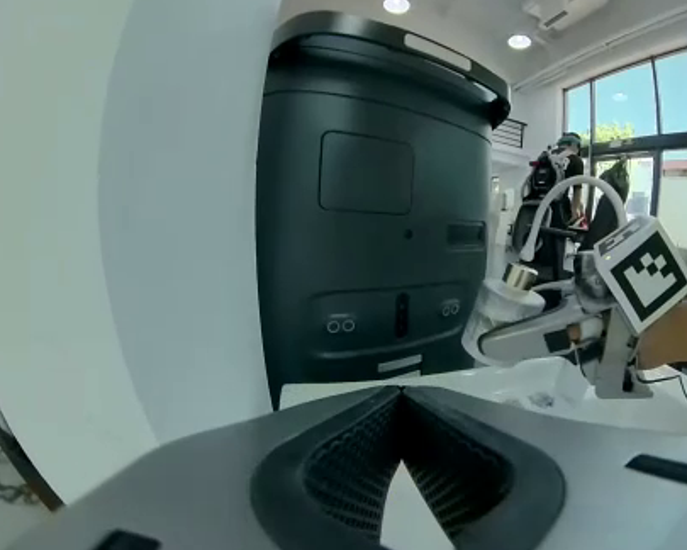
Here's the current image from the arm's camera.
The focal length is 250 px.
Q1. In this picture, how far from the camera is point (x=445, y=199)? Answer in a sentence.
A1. Point (x=445, y=199) is at a depth of 39.3 cm.

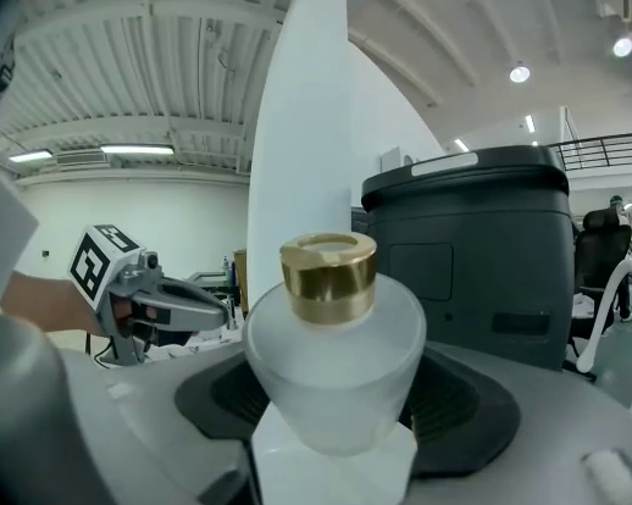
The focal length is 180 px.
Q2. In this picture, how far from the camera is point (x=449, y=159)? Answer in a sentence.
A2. Point (x=449, y=159) is at a depth of 22.9 cm.

